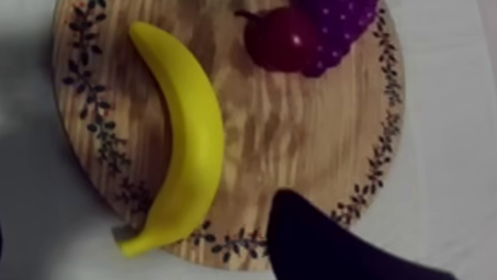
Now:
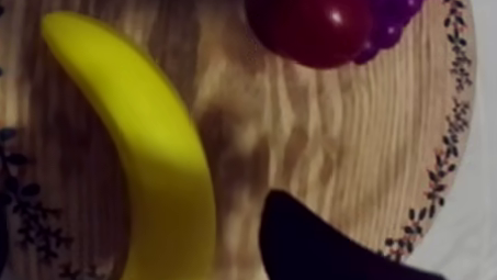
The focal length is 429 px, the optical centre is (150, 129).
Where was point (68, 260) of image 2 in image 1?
[127, 175]
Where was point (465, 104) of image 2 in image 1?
[396, 116]
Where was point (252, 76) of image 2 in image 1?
[246, 78]
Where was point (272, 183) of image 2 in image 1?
[256, 149]
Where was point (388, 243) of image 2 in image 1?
[340, 206]
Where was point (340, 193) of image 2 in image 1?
[302, 164]
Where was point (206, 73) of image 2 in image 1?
[218, 72]
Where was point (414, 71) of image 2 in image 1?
[355, 90]
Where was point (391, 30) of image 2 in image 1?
[334, 54]
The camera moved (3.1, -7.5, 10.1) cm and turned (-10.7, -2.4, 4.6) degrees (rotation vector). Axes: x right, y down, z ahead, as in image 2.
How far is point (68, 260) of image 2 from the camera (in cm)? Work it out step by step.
Same point in image 1: (127, 175)
Lens distortion: too large to triangulate
Depth by eye ≈ 16.9 cm
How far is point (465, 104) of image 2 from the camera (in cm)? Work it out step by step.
Same point in image 1: (396, 116)
Lens distortion: too large to triangulate
Depth by eye ≈ 21.3 cm
